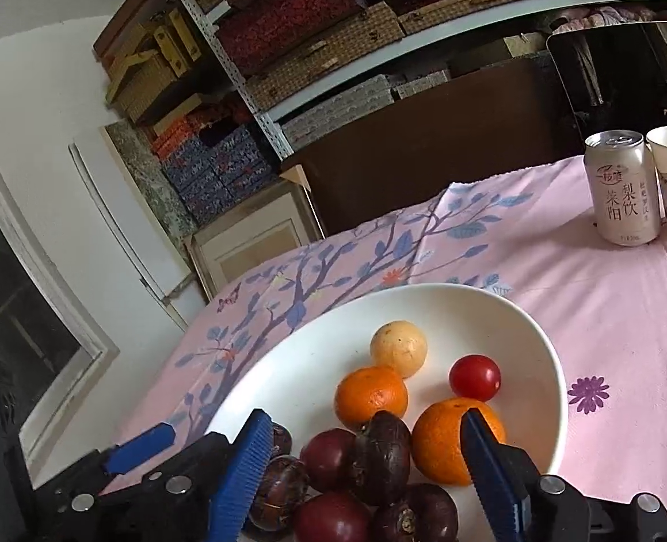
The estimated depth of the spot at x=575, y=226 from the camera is 280mm.
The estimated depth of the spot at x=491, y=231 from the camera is 349mm.
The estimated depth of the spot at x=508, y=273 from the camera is 280mm.
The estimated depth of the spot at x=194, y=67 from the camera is 1193mm.
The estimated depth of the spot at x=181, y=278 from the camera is 1480mm.
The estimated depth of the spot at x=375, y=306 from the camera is 296mm.
